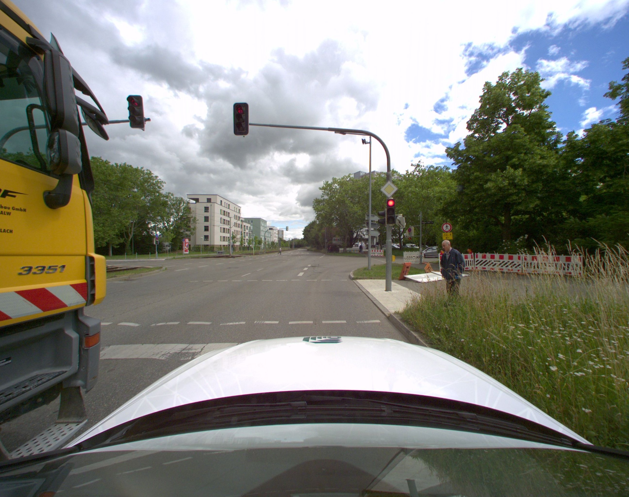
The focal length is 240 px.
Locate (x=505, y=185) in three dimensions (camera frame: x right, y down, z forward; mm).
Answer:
(9531, -3126, 11997)

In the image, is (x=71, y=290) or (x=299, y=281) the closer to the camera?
(x=71, y=290)

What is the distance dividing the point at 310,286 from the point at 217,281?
4.70 meters

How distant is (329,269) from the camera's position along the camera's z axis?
1549 cm

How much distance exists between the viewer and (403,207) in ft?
111

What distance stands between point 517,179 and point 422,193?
20.2 m

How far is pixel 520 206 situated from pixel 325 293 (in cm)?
1163

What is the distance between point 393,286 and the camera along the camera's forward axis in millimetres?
8894

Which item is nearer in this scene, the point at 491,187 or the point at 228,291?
the point at 228,291

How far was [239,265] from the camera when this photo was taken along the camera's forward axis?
20.6m

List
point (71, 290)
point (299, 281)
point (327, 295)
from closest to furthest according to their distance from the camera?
point (71, 290) < point (327, 295) < point (299, 281)

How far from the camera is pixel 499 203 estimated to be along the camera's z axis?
13457 mm

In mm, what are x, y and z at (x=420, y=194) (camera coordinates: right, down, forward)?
(13646, -6935, 31536)

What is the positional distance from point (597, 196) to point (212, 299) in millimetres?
18831

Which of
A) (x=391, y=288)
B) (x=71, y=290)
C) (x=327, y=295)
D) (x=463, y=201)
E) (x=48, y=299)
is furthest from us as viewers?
(x=463, y=201)

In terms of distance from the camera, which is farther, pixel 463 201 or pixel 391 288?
pixel 463 201

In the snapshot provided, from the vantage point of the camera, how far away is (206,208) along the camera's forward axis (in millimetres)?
71634

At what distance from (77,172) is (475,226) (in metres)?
22.6

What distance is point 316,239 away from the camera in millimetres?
74566

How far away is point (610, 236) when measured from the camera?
34.4ft

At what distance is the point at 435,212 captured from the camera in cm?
1691

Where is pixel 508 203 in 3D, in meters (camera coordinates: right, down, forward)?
(12.28, -2.75, 15.22)

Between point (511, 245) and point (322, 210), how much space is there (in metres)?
30.6
